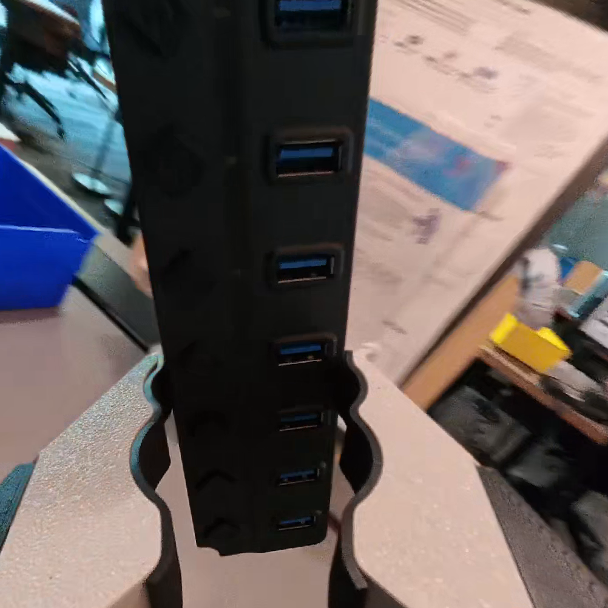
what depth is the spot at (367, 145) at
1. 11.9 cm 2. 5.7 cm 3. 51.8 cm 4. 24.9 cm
3. 51.8 cm
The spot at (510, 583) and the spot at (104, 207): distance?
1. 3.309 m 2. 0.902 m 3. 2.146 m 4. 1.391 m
1. 3.309 m
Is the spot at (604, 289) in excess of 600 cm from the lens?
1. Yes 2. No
2. No
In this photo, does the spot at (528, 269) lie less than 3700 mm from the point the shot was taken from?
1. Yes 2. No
1. Yes
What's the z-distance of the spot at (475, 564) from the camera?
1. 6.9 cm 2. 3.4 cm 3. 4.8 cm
1. 6.9 cm
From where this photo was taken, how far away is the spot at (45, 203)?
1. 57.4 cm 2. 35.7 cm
1. 57.4 cm
